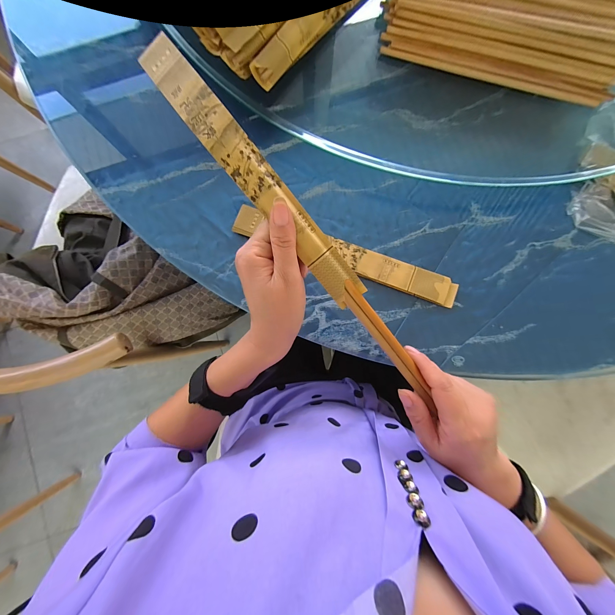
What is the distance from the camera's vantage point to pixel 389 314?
1.038ft

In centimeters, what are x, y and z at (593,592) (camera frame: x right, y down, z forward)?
(26.9, 26.8, 24.6)

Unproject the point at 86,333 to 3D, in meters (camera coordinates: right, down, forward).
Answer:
(-0.421, 0.050, 0.500)

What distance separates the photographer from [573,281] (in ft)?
1.05

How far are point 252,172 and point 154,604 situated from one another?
272mm

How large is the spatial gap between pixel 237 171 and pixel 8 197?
165.6 centimetres

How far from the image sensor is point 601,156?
0.31m

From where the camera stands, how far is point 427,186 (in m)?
0.33

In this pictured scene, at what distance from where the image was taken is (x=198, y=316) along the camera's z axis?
585mm

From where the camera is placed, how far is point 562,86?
299mm

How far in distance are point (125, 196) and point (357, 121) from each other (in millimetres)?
310

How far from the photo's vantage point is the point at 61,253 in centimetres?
54.8

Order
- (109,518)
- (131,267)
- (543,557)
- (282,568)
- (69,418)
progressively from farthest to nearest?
(69,418) > (131,267) > (109,518) > (543,557) > (282,568)

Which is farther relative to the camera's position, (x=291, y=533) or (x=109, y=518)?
(x=109, y=518)

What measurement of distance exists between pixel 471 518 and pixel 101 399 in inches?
49.02

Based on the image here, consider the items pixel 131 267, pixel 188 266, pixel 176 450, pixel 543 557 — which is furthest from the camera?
pixel 131 267

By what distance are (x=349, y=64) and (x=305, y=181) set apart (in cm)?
15.2

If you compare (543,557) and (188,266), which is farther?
(188,266)

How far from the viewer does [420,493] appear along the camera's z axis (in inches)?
8.06

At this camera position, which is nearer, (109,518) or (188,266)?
(109,518)

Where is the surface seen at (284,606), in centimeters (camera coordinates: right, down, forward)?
(-1.2, 15.3, 13.4)

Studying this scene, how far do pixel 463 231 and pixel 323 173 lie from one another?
19.0 cm

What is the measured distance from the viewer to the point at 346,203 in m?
0.33
